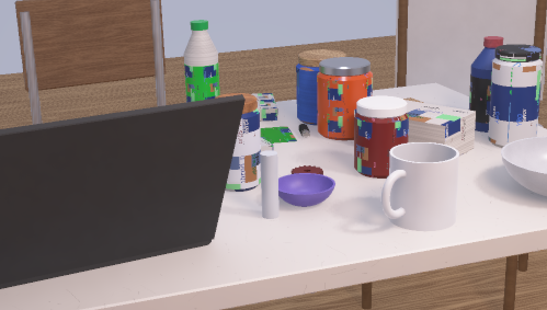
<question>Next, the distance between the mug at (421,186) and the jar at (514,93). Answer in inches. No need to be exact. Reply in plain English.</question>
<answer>14 in or so.</answer>
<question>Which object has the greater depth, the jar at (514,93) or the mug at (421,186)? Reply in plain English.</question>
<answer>The jar sits farther back.</answer>
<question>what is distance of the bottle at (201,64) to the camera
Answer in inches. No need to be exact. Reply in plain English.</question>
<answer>57 in, roughly.</answer>
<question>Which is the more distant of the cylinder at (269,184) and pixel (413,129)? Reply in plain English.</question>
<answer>Pixel (413,129).</answer>
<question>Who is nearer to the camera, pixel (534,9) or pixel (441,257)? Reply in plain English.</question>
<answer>The closer one is pixel (441,257).</answer>
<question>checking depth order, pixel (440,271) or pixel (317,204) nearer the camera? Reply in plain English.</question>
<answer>Pixel (317,204) is closer.</answer>
